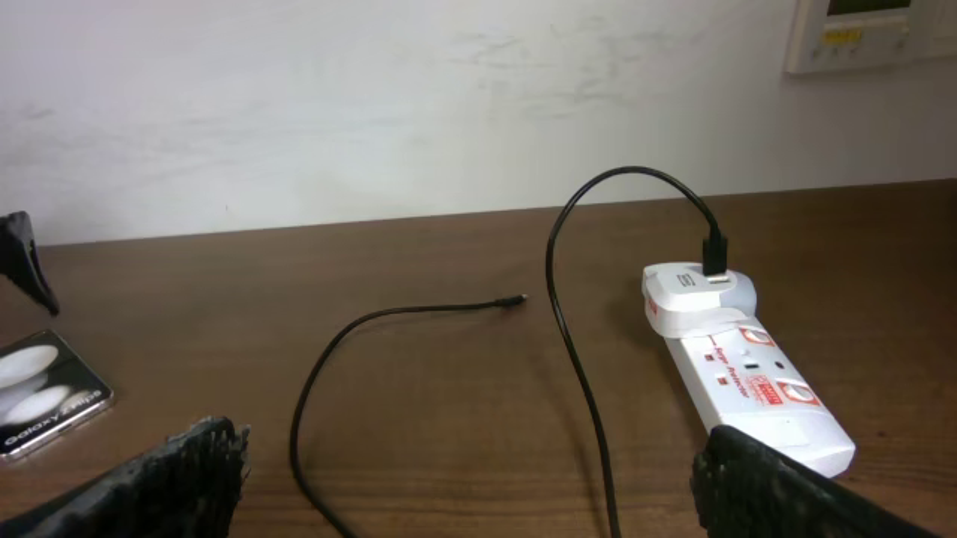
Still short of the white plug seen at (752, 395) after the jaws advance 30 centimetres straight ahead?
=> no
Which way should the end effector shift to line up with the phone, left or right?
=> left
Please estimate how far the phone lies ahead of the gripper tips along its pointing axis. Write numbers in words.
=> twenty-three centimetres
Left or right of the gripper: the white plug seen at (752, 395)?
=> right
